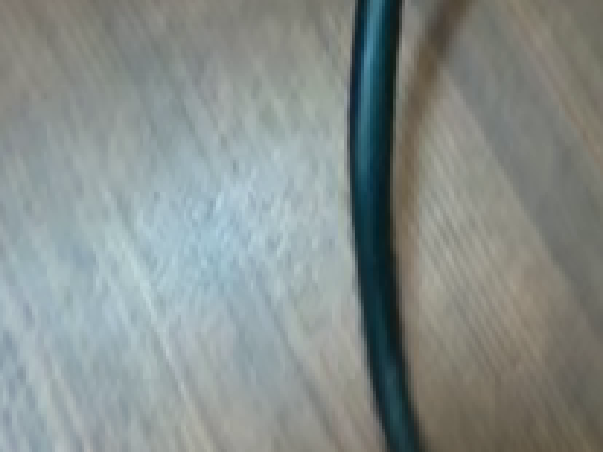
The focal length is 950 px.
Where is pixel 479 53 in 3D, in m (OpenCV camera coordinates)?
(0.035, -0.034, 0.185)

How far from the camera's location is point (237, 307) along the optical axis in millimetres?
179

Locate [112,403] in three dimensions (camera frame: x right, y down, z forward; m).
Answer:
(-0.034, 0.033, 0.179)

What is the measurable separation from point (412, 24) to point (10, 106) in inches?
3.08

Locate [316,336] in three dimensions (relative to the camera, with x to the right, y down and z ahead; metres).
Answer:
(0.003, 0.021, 0.179)

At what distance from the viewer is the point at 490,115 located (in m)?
0.183

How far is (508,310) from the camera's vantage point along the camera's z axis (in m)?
0.178

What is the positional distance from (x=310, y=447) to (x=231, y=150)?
0.190 feet

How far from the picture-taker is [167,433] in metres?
0.178

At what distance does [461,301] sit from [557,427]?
3.0 cm

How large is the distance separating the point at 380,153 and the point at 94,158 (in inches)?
2.13

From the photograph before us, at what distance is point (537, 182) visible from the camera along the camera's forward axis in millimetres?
181

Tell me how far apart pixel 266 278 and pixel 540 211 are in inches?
2.13

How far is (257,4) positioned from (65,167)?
0.048 meters

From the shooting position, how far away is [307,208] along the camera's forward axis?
0.181 metres

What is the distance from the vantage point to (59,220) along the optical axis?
0.600 feet

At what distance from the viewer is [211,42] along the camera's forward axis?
7.37 inches

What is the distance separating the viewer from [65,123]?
186mm
